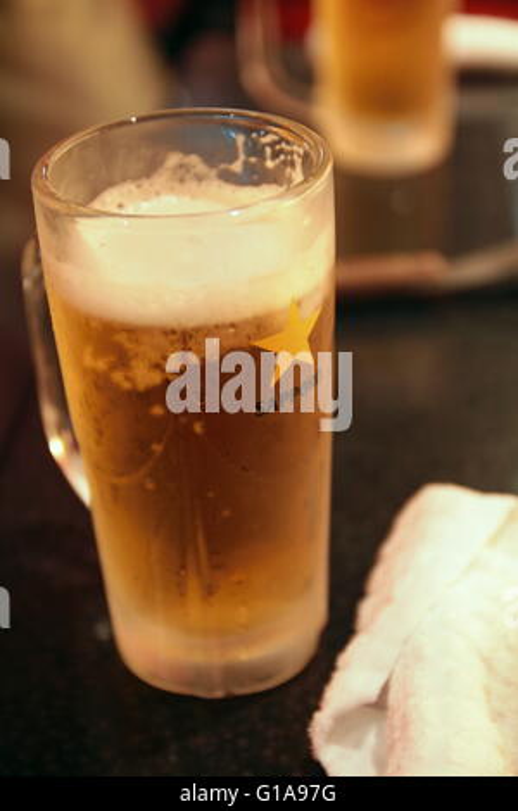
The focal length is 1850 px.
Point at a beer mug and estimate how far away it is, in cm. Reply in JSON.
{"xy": [147, 332], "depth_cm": 49.5}
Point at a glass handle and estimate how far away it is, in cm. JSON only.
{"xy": [50, 377], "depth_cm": 57.7}
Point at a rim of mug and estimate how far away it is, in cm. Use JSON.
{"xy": [214, 114], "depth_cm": 53.9}
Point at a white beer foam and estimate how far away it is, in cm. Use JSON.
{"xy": [194, 254], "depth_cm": 48.9}
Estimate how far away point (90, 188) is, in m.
0.534
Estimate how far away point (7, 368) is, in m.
0.717
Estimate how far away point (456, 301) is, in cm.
75.5
